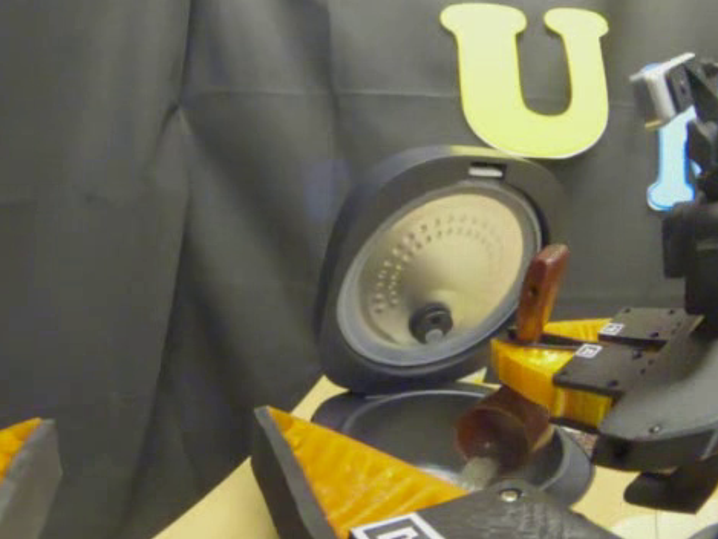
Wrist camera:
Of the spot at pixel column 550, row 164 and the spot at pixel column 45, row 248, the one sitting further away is the spot at pixel column 550, row 164.
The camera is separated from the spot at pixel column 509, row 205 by 16.9 in.
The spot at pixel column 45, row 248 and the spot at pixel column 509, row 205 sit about 24.6 in from each other.
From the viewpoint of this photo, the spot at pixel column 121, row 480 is 33.4 in away.
